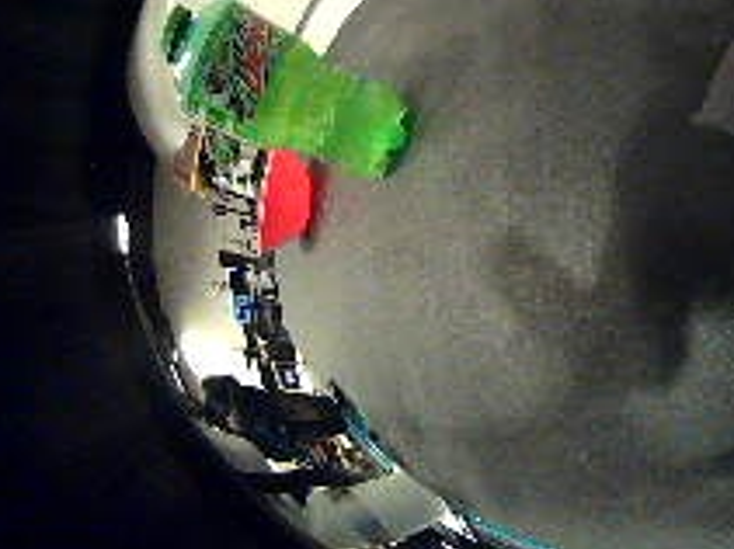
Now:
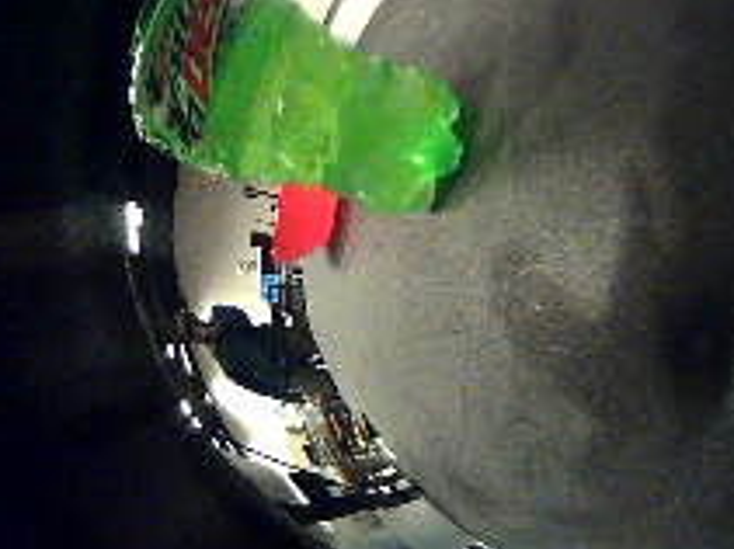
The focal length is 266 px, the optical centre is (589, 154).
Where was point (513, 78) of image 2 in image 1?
[437, 87]
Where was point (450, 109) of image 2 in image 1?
[396, 107]
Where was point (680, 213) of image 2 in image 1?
[506, 153]
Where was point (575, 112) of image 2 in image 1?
[466, 105]
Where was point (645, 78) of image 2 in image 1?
[501, 82]
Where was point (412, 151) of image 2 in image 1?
[372, 131]
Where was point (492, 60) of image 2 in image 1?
[427, 75]
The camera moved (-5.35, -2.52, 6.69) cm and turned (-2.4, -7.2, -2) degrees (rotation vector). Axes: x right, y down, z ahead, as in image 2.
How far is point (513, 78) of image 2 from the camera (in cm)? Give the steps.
Match in image 1: (437, 87)
Lens distortion: too large to triangulate
Depth by eye ≈ 13.0 cm
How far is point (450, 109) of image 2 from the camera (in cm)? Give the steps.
Match in image 1: (396, 107)
Lens distortion: too large to triangulate
Depth by eye ≈ 11.5 cm
